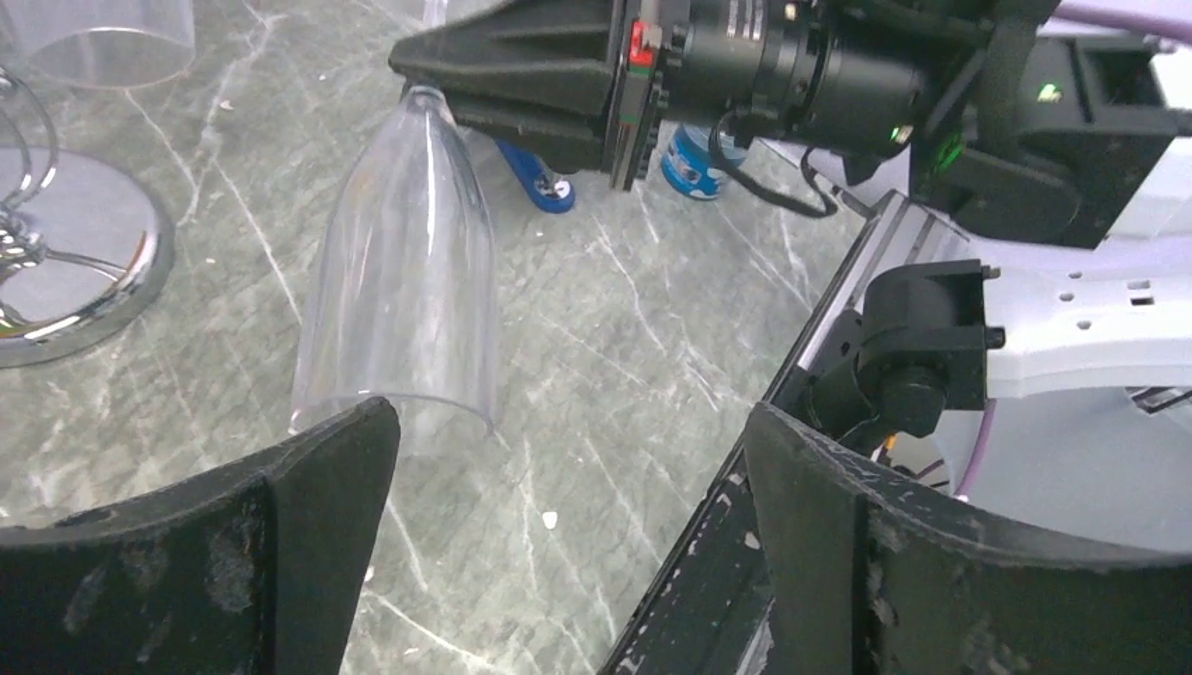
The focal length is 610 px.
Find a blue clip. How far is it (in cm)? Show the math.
Location: (553, 193)
Endpoints: (504, 158), (571, 207)
Size in pixels = sqrt((571 - 504)**2 + (207 - 158)**2) = 83 px
True size ~ 7.0 cm
Depth = focal length * true size / size in pixels = 610 * 7.0 / 83 = 51.4 cm
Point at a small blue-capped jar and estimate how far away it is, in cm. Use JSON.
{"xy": [697, 179], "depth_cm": 51.6}
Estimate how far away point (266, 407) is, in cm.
35.5
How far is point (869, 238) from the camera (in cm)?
57.4
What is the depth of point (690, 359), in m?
0.453
